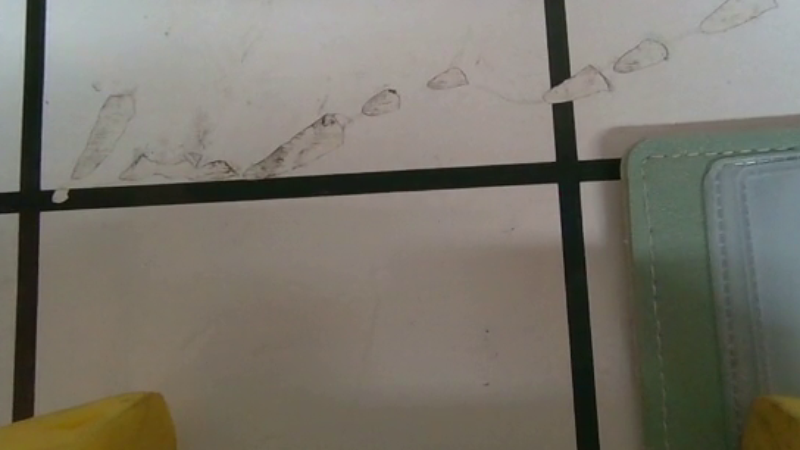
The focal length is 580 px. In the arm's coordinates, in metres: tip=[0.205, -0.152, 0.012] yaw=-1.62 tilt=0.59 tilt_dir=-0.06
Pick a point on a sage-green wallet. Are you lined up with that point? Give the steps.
Sage-green wallet: pixel (778, 241)
Spot straight below the gripper: (458, 414)
Gap right in the image ≈ 0.058 m
Gap up in the image ≈ 0.030 m
Image right, in the arm's axes = (cos(yaw), sin(yaw)) = (cos(-1.62), sin(-1.62)) = (-0.049, -0.999)
Image up, in the arm's axes = (-sin(yaw), cos(yaw)) = (0.999, -0.049)
Move = gap right × image right + gap up × image up = 0.058 × (-0.049, -0.999) + 0.030 × (0.999, -0.049) = (0.027, -0.059) m
New position = tip + move = (0.205, -0.152) + (0.027, -0.059) = (0.232, -0.211) m
Length of the move = √(0.027² + (-0.059)²) = 0.065 m
Lined up (within 0.02 m)? 0.065 ≥ 0.02, so no
